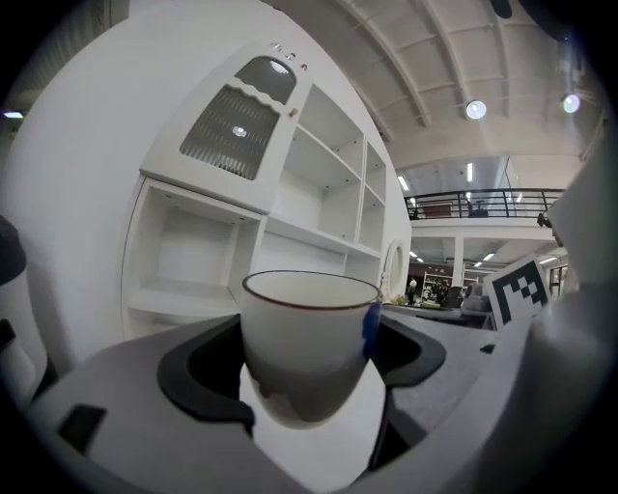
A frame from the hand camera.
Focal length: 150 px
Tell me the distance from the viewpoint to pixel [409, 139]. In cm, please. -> 444.2
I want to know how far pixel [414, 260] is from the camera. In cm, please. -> 638.8
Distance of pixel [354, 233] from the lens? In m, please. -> 0.610
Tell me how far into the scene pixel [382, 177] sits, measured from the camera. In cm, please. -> 86.4
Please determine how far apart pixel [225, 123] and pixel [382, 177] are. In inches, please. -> 36.7
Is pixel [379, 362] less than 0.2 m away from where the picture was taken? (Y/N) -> Y
